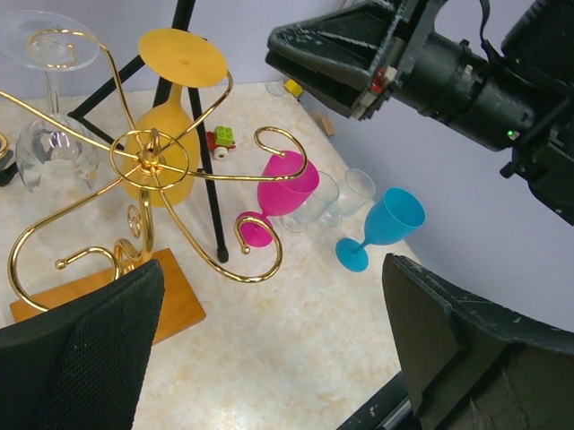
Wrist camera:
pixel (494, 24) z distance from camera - 0.70 meters
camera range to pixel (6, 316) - 0.46 meters
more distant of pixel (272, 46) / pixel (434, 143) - pixel (434, 143)
